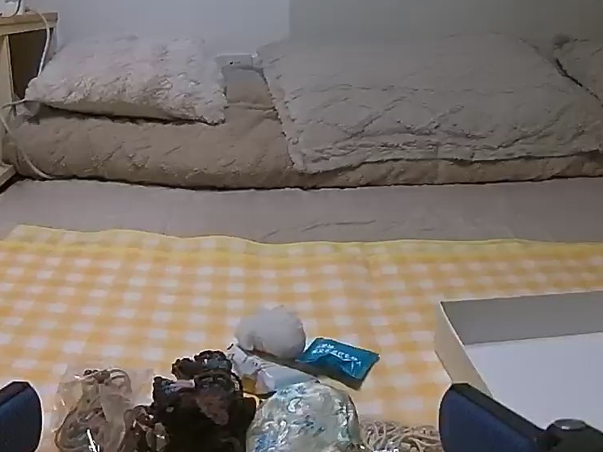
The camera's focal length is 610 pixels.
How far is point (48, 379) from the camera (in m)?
0.52
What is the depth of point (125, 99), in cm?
109.4
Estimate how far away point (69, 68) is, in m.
1.10
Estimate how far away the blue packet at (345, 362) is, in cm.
58.3
